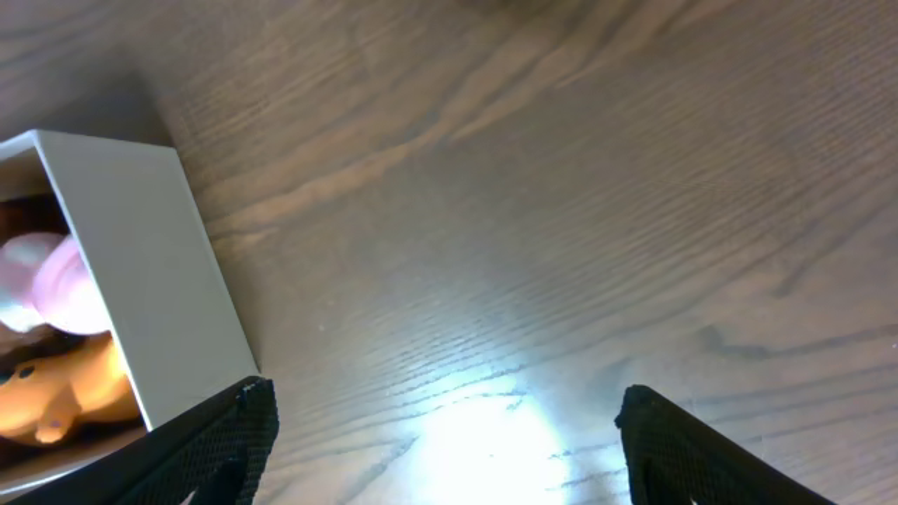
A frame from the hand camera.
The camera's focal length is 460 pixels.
Is the yellow toy at (66, 390) closest to the left or right edge of the photo?
[A] right
[B] left
=> B
If this image were rotated 180 degrees, which side of the gripper would the pink toy at (51, 296) be on, left or right?
[A] left
[B] right
=> B
